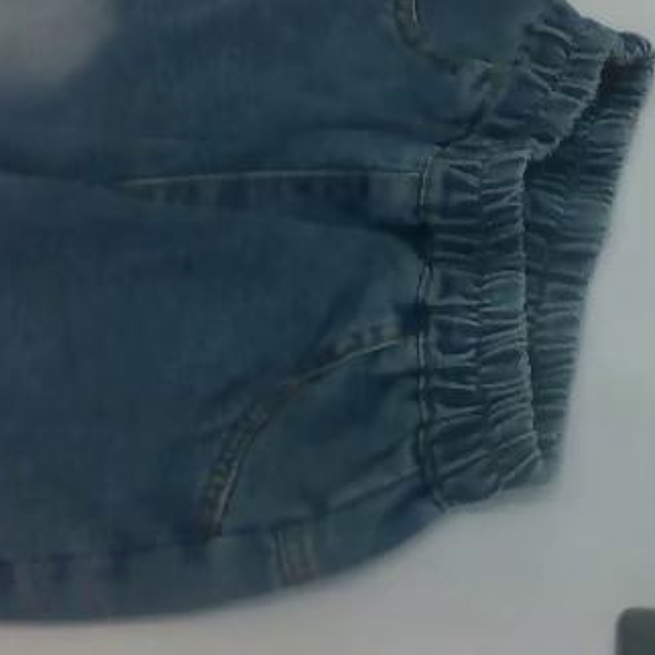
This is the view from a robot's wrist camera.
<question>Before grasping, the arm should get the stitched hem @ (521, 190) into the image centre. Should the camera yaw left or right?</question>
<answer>right</answer>
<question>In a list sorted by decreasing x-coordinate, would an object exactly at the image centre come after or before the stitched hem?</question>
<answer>after</answer>
